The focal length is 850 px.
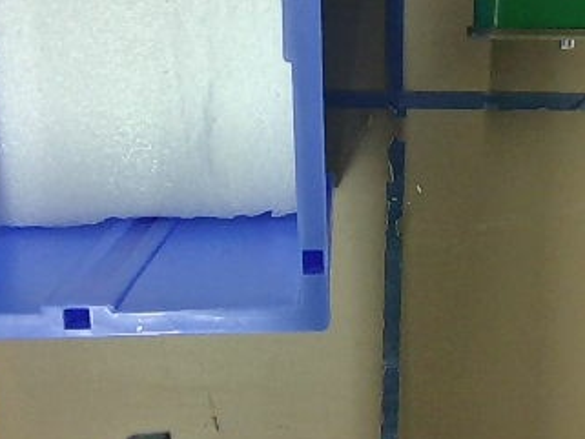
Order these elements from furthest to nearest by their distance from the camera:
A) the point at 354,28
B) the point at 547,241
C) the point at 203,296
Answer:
the point at 547,241
the point at 354,28
the point at 203,296

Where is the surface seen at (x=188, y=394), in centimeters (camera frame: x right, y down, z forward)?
(-6.1, 10.4, 52.6)

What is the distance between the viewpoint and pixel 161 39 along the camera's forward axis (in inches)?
16.71

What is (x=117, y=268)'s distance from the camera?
0.400 m

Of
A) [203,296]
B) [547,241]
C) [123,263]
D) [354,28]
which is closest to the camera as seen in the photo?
[203,296]

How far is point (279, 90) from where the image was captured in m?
0.427

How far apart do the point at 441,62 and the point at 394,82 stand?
0.091 ft

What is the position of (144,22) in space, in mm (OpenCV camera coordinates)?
(-73, -98, 423)

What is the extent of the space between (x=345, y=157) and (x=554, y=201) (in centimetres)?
12.1

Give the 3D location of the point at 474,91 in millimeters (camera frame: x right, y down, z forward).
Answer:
(99, -69, 455)

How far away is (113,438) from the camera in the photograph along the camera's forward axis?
53.8cm

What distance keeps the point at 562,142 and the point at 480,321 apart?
0.380 feet

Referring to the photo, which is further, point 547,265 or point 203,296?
point 547,265

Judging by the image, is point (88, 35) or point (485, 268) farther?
point (485, 268)

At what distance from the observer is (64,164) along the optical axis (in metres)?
0.447

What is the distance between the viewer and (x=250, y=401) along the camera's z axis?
0.525 meters

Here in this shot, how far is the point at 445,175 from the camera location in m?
0.471

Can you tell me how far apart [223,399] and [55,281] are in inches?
6.68

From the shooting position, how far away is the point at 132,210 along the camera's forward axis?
0.451m

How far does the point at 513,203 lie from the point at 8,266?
26.5cm

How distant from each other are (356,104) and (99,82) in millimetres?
135

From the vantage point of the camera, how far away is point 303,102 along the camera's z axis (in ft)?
1.068
